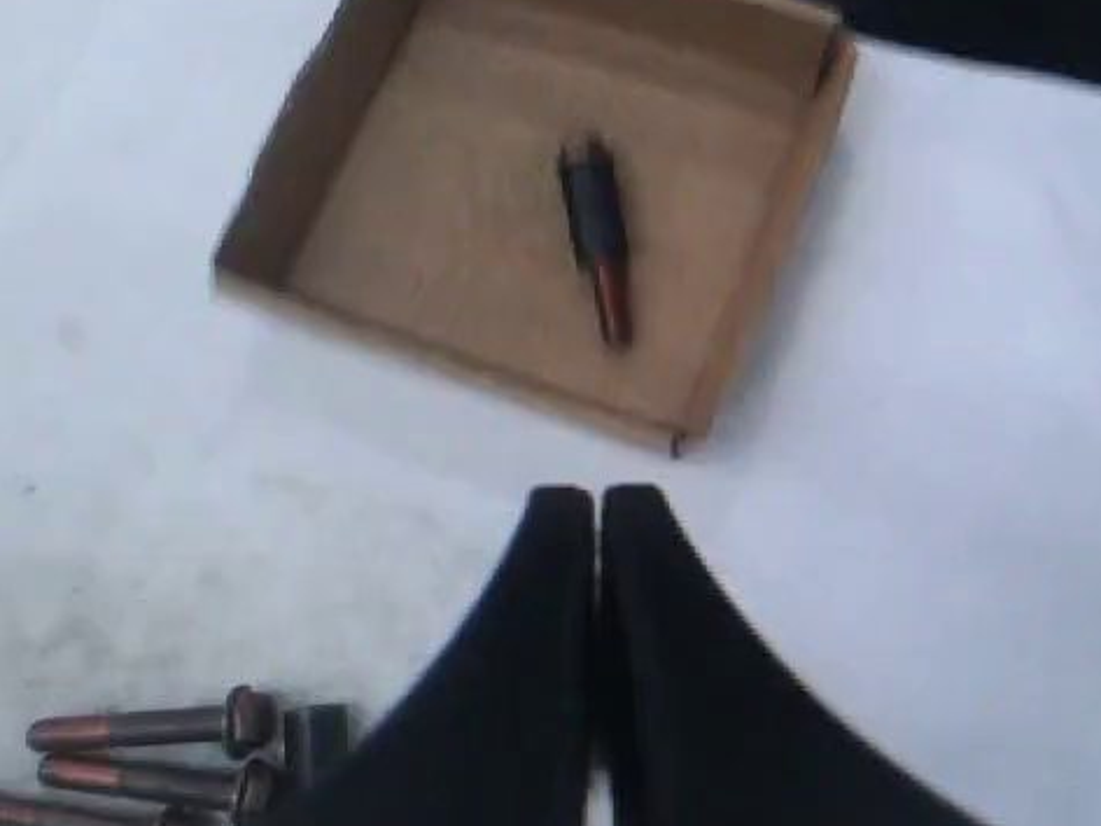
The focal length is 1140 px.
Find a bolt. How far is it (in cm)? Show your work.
Pixel: (246, 722)
Opposite edges: (36, 722), (276, 722)
Size in pixels = 276 - 36 = 240 px
Real size ≈ 7.6 cm
Depth = focal length * real size / size in pixels = 1140 * 7.6 / 240 = 36.1 cm
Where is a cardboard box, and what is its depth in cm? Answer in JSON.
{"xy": [488, 40], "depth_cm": 40.8}
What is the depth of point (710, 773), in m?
0.068
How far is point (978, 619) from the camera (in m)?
0.344
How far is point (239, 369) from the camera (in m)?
0.382
